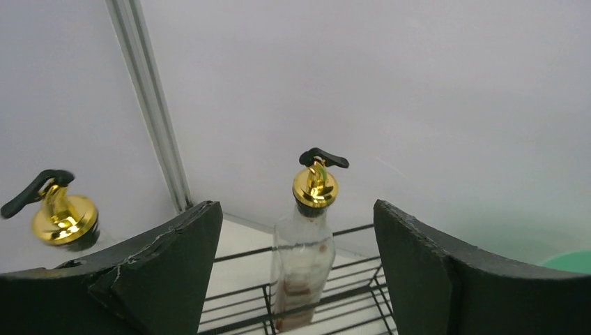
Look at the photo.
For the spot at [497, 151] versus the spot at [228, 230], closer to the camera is the spot at [497, 151].
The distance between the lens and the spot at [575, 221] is 44 cm.
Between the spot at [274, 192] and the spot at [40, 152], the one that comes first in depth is the spot at [40, 152].
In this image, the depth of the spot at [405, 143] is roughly 45 cm.
